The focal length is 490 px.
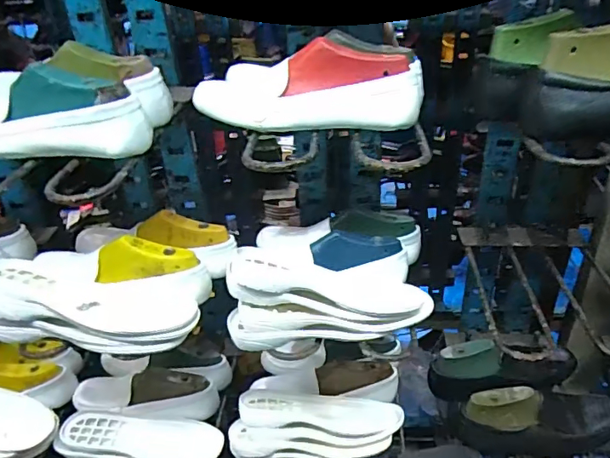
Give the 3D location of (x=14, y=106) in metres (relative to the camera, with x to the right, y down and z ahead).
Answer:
(-0.307, -0.130, 0.539)

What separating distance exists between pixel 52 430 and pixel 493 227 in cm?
77.4

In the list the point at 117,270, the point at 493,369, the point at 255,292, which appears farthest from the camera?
the point at 493,369

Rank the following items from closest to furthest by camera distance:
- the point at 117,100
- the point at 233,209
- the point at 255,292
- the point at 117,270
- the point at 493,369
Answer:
the point at 117,100 → the point at 255,292 → the point at 117,270 → the point at 493,369 → the point at 233,209

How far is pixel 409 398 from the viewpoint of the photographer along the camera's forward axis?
159.2cm

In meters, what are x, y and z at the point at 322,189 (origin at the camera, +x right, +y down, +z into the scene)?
(0.030, -0.066, 0.816)

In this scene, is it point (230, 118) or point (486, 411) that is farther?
point (486, 411)

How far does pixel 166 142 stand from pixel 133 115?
26.3cm

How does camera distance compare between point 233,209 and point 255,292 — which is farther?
point 233,209

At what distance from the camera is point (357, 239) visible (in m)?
0.67

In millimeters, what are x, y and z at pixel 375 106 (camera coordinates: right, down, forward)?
(75, -129, 518)

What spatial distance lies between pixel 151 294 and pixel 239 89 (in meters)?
0.28

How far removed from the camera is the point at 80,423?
784mm

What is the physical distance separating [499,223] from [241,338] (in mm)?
483

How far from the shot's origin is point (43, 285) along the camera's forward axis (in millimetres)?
619

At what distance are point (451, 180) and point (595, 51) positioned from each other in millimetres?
860

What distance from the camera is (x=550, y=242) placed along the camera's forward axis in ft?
2.55

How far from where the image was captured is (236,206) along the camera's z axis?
1.44m

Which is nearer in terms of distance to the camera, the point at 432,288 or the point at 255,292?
the point at 255,292

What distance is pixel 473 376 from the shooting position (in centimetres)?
80.1

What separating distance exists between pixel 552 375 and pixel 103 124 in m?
0.78

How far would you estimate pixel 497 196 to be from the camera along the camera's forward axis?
801 mm

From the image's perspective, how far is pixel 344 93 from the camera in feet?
1.71
